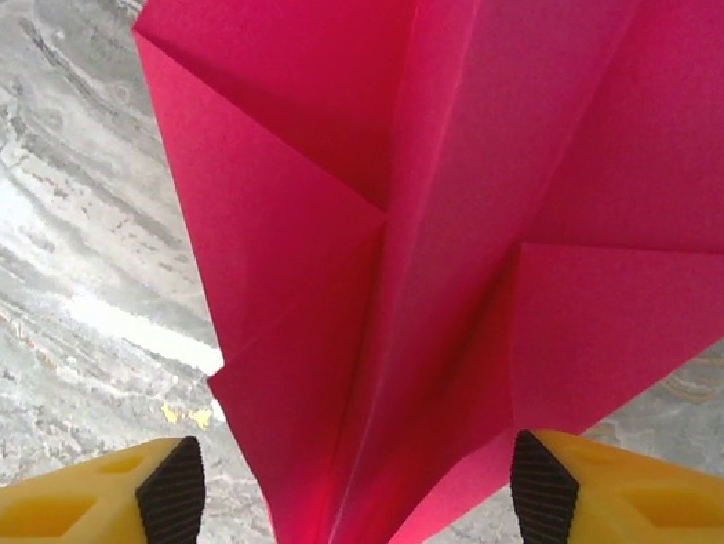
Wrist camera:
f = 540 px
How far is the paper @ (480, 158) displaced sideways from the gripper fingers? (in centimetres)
1.8 cm right
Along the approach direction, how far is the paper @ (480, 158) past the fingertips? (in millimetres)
8 mm
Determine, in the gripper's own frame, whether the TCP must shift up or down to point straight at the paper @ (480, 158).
up
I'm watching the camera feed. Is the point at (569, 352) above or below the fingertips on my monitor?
above
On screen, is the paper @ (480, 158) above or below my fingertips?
above
